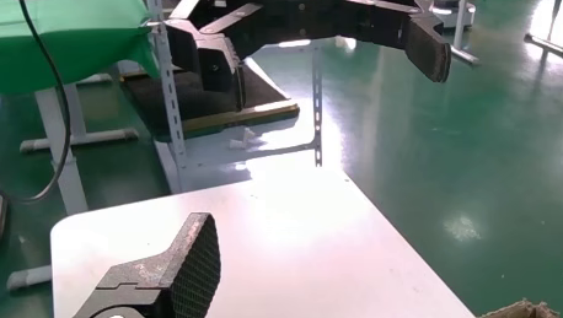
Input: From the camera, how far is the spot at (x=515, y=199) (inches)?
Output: 86.3 in.
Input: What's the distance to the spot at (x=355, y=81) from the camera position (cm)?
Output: 337.7 cm.
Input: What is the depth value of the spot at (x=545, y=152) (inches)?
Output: 99.5 in.
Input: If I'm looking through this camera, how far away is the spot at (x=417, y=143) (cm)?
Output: 266.1 cm.
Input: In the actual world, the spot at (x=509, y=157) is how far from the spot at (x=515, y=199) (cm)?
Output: 36.9 cm.
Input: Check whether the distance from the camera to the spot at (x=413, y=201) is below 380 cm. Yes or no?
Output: Yes.
